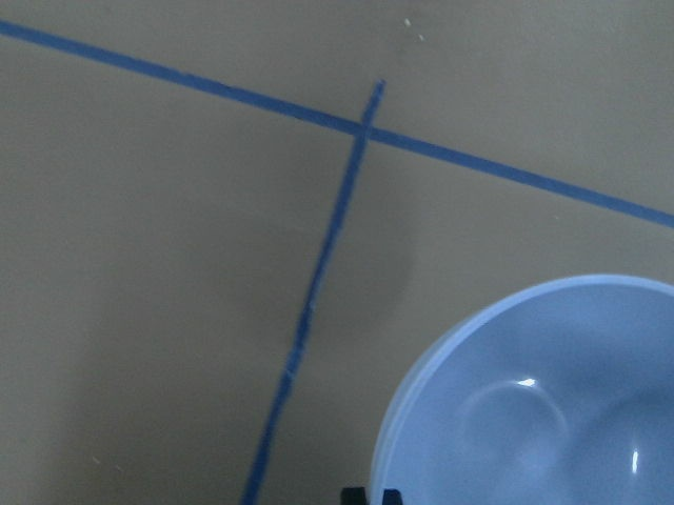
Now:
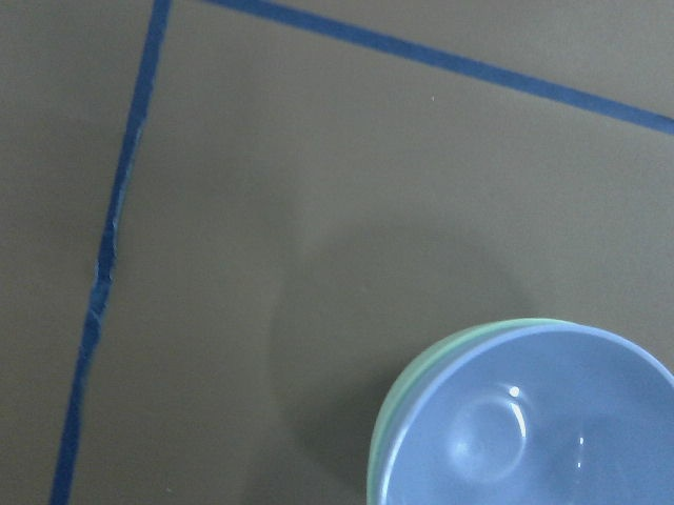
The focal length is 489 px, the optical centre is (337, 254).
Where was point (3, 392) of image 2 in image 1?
[219, 436]
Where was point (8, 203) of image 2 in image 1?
[227, 291]
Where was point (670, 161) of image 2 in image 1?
out of view
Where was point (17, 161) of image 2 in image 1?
[234, 259]
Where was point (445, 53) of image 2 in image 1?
[551, 180]
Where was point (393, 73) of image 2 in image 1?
[512, 195]
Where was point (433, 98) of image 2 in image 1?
[541, 214]
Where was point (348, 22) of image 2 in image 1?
[479, 157]
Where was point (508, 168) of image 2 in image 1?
[596, 268]
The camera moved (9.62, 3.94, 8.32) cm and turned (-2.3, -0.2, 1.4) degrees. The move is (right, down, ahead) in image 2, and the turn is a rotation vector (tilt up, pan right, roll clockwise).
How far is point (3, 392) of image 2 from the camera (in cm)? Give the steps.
Match in image 1: (219, 436)
Lens distortion: small
Corrected for the turn = (219, 436) rotated by (2.3, 0.2, -1.4) degrees = (227, 417)
Parallax in x = 227 - 3 = 224 px
Pixels from centre = 227 - 337 = -110 px
Depth = (focal length * move right - pixels from centre * move ahead) / parallax = (489 * 9.62 - (-110) * 8.32) / 224 = (4704.18 - (-915.2)) / 224 = 5619.38 / 224 = 25.1 cm
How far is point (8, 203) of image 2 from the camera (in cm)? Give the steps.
Match in image 1: (227, 291)
Lens distortion: small
Corrected for the turn = (227, 291) rotated by (2.3, 0.2, -1.4) degrees = (230, 274)
Parallax in x = 230 - 8 = 222 px
Pixels from centre = 230 - 337 = -107 px
Depth = (focal length * move right - pixels from centre * move ahead) / parallax = (489 * 9.62 - (-107) * 8.32) / 222 = (4704.18 - (-890.24)) / 222 = 5594.42 / 222 = 25.2 cm
